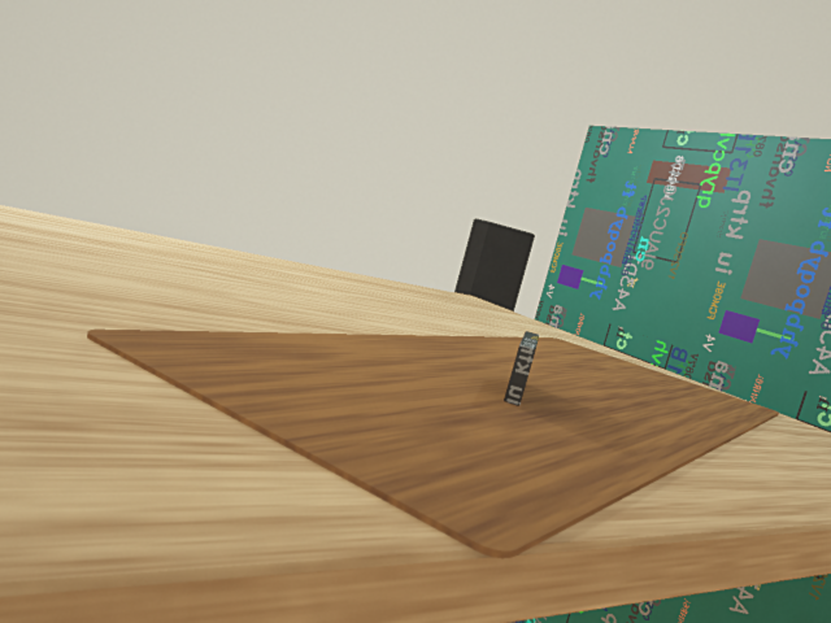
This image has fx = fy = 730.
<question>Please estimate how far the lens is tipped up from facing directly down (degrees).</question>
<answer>roughly 83 degrees</answer>
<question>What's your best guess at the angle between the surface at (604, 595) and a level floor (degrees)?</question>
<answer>roughly 90 degrees</answer>
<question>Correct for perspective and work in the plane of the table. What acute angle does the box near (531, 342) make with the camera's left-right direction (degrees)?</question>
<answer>roughly 79 degrees</answer>
